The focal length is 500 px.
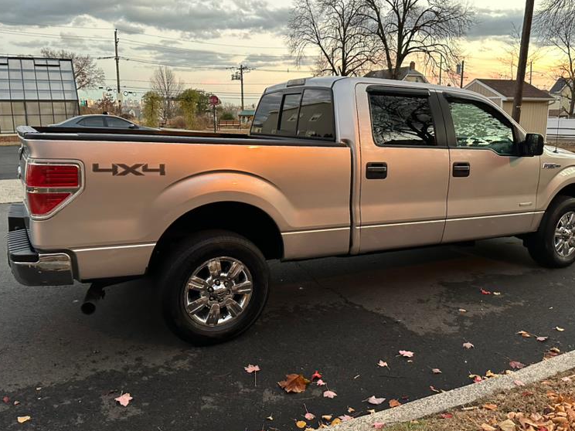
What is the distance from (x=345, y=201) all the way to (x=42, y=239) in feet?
7.39

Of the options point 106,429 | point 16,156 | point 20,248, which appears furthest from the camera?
point 16,156

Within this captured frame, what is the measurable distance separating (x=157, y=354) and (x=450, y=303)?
2712 millimetres

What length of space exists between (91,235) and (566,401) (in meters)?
3.06

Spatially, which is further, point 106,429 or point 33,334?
point 33,334

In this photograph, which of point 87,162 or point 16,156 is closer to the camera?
point 87,162

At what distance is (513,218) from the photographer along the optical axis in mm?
5181

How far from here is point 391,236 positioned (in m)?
4.43

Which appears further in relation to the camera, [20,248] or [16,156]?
[16,156]

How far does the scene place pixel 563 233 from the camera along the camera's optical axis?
561 centimetres

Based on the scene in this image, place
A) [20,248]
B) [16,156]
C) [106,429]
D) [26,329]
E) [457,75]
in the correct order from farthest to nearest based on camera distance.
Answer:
[457,75] > [16,156] > [26,329] > [20,248] > [106,429]

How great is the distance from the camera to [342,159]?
4.05m

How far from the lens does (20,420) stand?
290cm

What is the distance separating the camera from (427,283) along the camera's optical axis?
17.3ft

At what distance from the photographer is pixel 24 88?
36.0 metres

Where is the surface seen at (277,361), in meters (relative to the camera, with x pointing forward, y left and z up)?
(3.61, 0.07, -1.05)

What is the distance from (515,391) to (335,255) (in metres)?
1.80

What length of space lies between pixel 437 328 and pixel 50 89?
126 feet

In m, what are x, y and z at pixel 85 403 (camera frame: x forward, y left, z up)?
(3.09, 1.23, -1.15)

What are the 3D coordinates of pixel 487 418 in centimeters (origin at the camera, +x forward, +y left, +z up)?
(270, -109, -111)

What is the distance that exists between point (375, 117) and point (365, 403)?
241 cm

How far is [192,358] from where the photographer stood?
3.67 m

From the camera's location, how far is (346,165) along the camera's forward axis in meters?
4.07
